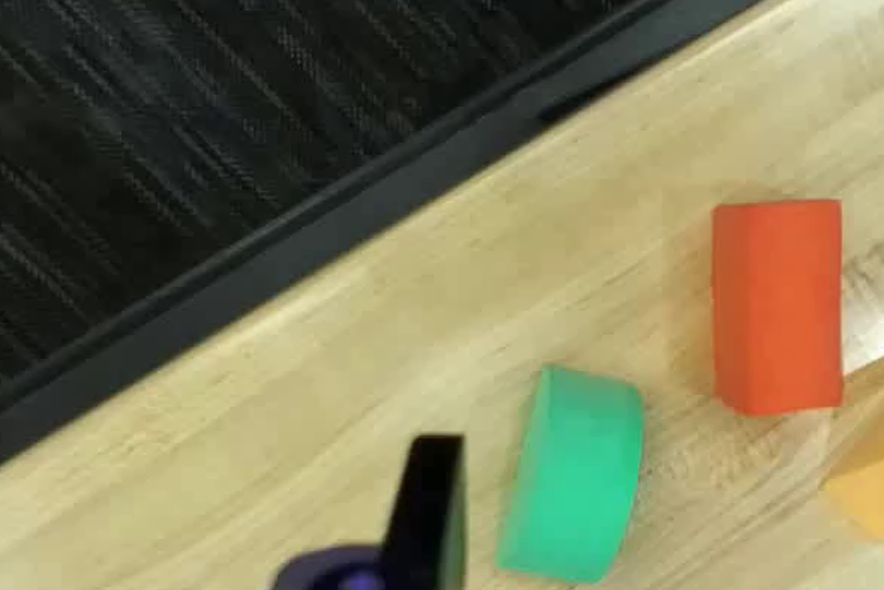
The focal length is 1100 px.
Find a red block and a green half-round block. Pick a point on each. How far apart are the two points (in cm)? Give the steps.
Red block: at (776, 236), depth ≈ 38.4 cm
Green half-round block: at (583, 454), depth ≈ 38.3 cm
Gap in the image plane ≈ 10.2 cm
Depth gap = 38.4 − 38.3 = 0.1 cm
Distance = √(gap in the image plane² + depth gap²) = √(10.2² + 0.1²) = 10.2 cm
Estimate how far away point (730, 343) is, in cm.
40.6
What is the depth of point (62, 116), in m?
1.255
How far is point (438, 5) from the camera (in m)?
1.311
